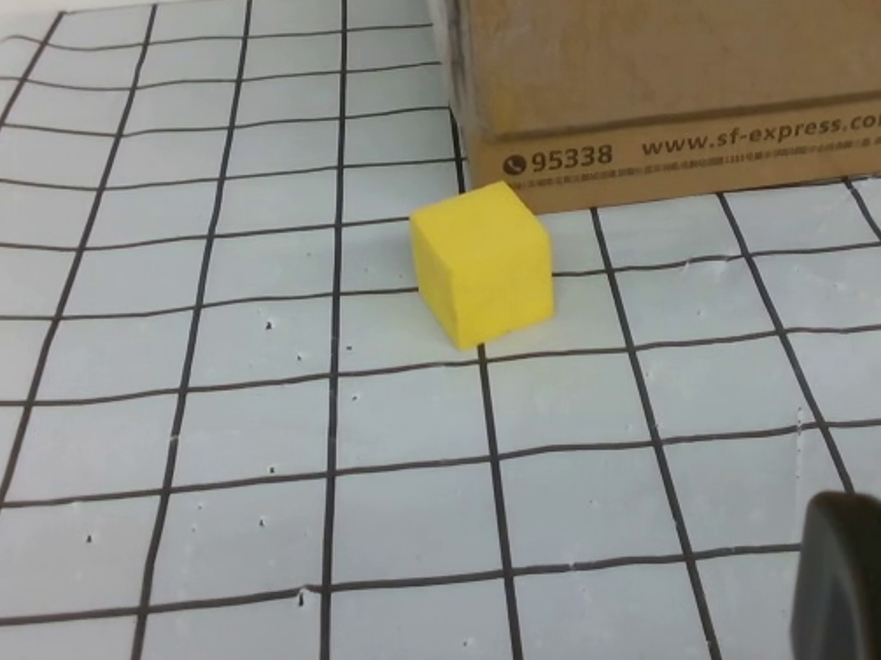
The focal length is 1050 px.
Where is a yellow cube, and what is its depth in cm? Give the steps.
Position in the image: (480, 247)
Endpoints: (462, 197), (508, 331)
Apparent size = √((508 - 462)² + (331 - 197)²) = 142 px
Actual size ≈ 4.8 cm
Depth = focal length × actual size / apparent size = 1050 × 4.8 / 142 = 35.5 cm
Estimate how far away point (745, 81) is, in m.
0.371
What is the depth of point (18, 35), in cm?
54.9
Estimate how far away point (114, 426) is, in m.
0.340
